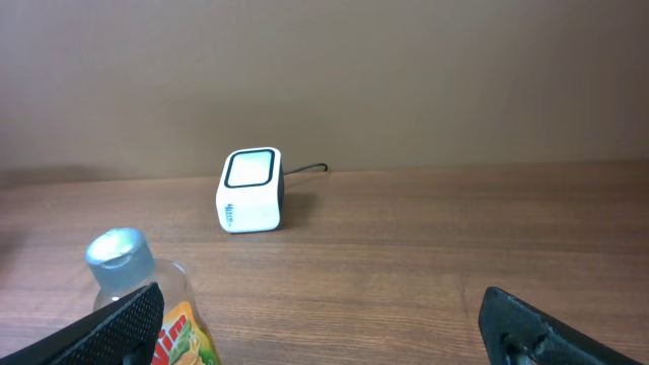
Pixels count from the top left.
### how far ahead along the gripper direction is the grey-capped bottle
6.5 cm.

### how much left or right till im lined up with the grey-capped bottle
10.4 cm left.

